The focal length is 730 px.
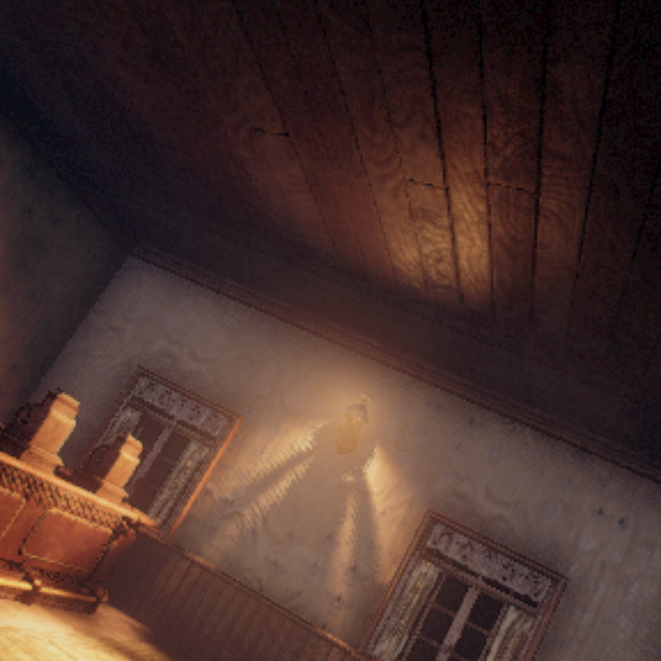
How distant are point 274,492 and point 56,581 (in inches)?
97.9

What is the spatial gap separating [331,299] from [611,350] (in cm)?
330

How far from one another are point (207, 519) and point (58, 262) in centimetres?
359

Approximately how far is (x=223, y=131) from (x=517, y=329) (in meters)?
2.95

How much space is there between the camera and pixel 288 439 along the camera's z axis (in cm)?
840

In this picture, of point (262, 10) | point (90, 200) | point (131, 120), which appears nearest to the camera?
point (262, 10)

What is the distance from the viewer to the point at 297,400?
338 inches

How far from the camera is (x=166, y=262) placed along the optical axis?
983cm

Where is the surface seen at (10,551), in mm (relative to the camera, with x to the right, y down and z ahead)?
(-2478, 1733, 5770)

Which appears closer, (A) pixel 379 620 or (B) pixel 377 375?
(A) pixel 379 620

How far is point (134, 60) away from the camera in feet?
19.1

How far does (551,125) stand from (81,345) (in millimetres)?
7279

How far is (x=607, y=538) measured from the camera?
7129 mm

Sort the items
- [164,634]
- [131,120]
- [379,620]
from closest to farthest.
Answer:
[131,120] → [379,620] → [164,634]

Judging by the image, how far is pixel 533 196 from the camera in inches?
181

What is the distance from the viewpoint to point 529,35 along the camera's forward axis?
11.6 ft

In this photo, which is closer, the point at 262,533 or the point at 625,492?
the point at 625,492

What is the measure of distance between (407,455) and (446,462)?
17.2 inches

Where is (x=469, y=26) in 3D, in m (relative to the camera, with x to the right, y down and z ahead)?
(0.69, -1.49, 3.69)

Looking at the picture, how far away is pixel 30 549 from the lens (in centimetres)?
594

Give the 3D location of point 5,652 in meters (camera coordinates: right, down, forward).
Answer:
(-1.94, 1.94, 4.41)

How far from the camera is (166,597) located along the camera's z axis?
787 cm

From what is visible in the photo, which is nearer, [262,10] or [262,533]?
[262,10]
